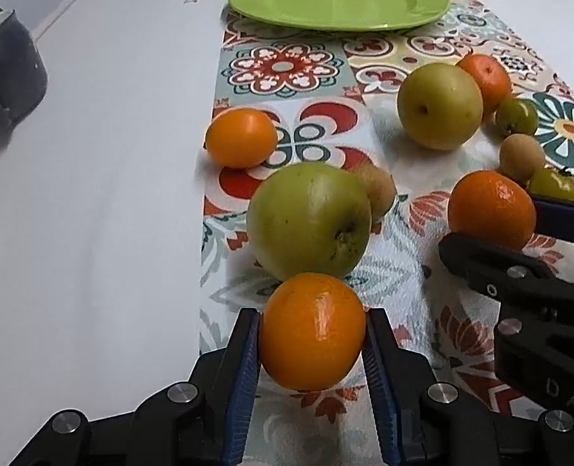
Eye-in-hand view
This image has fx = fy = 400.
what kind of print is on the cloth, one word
Floral
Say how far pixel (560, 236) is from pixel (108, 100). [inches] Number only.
12.1
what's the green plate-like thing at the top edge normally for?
It's normally used for holding or serving food.
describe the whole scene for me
A black gripper is at an orange-colored round fruit in the lower middle of the view, with a green apple right behind it. More orange and green round items and some small brownish ones are spread over a patterned cloth on a white surface. Part of a green plate-like object shows at the top, and a dark object is at the left edge.
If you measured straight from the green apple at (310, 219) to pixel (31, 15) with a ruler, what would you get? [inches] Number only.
55.2
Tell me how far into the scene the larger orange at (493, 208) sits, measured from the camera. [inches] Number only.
5.7
